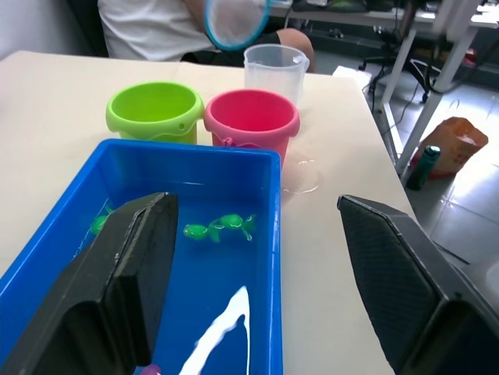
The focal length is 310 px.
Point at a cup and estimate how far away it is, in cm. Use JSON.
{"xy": [274, 70], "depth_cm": 47.0}
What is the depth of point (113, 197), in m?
0.34
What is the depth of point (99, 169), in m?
0.32
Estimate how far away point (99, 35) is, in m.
0.97
